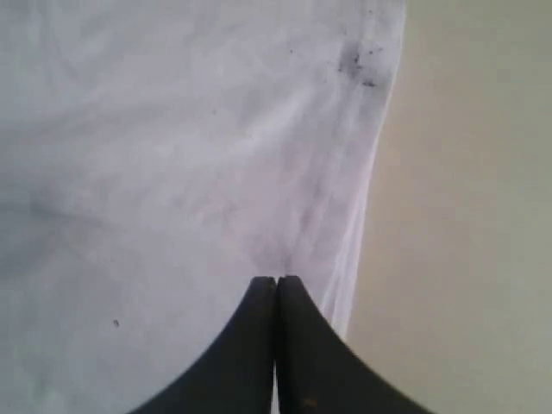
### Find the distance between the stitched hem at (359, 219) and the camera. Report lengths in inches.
7.8

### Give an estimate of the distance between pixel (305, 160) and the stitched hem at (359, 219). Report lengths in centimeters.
3.8

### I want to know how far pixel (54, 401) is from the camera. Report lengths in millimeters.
198

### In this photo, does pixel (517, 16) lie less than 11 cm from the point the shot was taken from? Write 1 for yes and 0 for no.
0

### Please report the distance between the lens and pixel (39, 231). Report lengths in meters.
0.210

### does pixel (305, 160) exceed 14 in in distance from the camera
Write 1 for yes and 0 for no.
0

